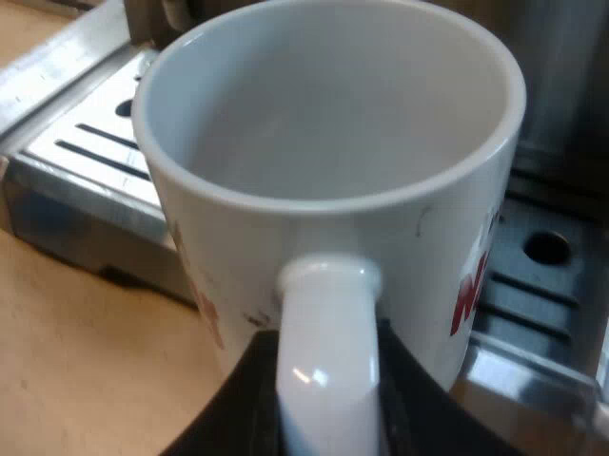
In terms of distance from the camera, does the table @ (75, 351) exceed the mug @ (324, 142)? Reply YES or NO.
YES

What distance is the spot at pixel (368, 433) from the camera at?
The spot at pixel (368, 433) sits about 0.083 metres away.

So how far away from us is the spot at pixel (564, 85) in this picture?
It's about 0.253 metres away.

From the camera's point of view, which is nearer: the spot at pixel (232, 392) or the spot at pixel (88, 72)?
The nearer one is the spot at pixel (232, 392).

Tell me if the spot at pixel (250, 374) is farther away than the spot at pixel (263, 263). Reply YES or NO.
NO

